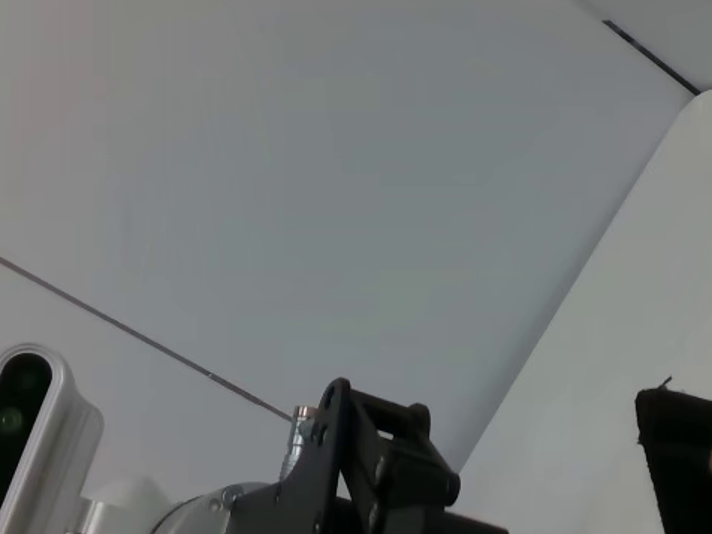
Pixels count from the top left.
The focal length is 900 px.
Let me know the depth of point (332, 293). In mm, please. about 719 millimeters
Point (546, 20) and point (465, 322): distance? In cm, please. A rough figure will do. about 25 centimeters
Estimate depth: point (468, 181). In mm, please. about 729 millimeters
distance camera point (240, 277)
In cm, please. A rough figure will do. about 70 centimeters
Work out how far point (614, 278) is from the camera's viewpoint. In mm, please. about 681 millimeters
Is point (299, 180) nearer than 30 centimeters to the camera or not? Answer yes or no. no
